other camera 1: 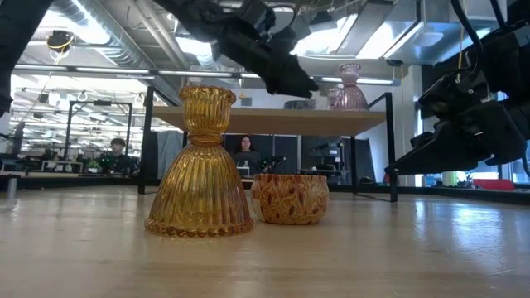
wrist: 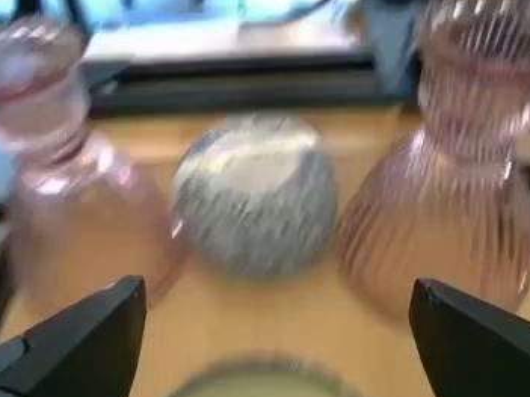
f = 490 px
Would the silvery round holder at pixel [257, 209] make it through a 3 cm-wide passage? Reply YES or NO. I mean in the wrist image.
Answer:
NO.
